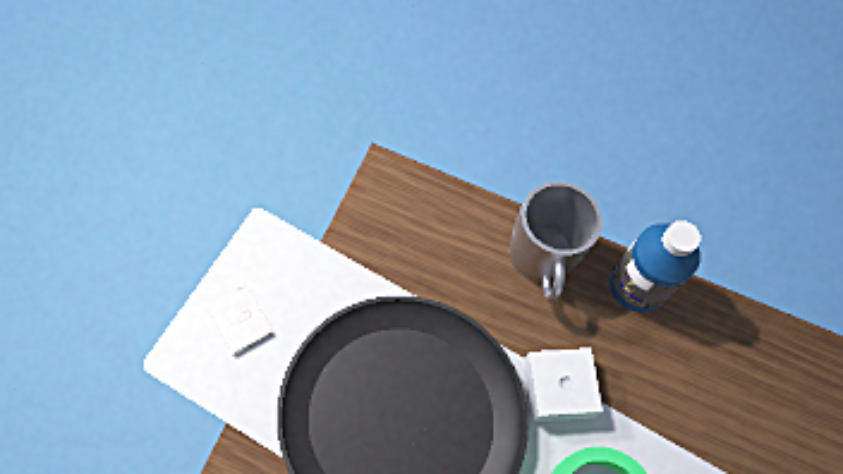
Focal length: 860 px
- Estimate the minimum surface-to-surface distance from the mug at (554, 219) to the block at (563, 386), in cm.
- 5 centimetres
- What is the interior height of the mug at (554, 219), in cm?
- 9 centimetres
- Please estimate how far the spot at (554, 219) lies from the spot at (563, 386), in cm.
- 18 centimetres
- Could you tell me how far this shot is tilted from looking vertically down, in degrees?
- 24 degrees
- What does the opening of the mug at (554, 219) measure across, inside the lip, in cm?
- 7 centimetres
